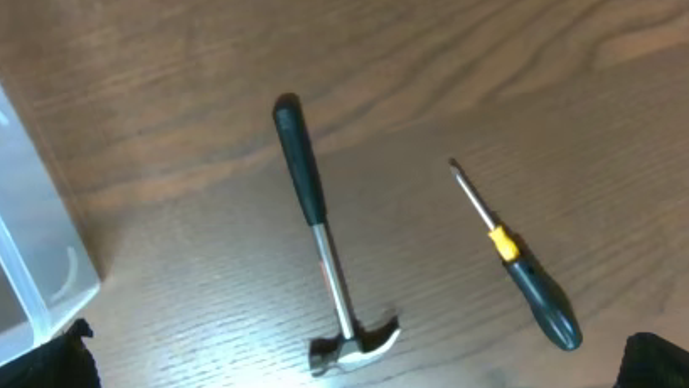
Which direction should the hammer at (x=344, y=351) be nudged, right or left, to bring it sideways toward the screwdriver at (x=543, y=292) in the picture?
Answer: right
Suppose I flip the picture like a mirror. Where does the screwdriver at (x=543, y=292) land relative to the hammer at (x=344, y=351): right or left?
Answer: left
Scanning the photo bottom row first and moving up, which gets encountered earlier, the hammer at (x=344, y=351) or the screwdriver at (x=543, y=292)?
Answer: the hammer
